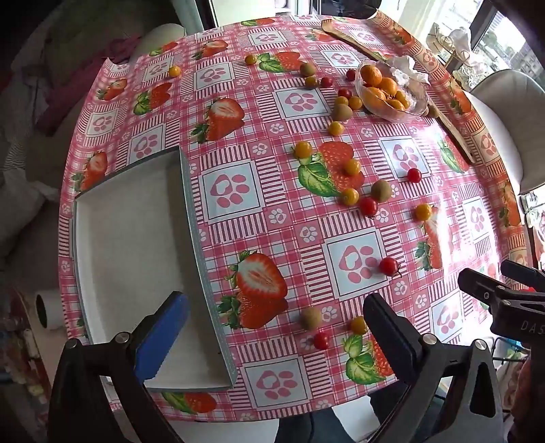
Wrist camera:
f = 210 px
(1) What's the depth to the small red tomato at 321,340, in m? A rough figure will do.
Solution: approx. 0.20 m
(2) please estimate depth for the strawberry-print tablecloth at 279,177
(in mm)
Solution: approx. 253 mm
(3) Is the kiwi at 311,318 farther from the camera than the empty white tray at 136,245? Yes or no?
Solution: no
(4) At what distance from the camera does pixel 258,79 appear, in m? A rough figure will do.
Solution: approx. 0.29 m
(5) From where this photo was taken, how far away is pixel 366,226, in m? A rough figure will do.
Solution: approx. 0.24 m
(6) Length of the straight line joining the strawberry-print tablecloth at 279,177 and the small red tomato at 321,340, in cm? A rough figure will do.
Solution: approx. 20 cm
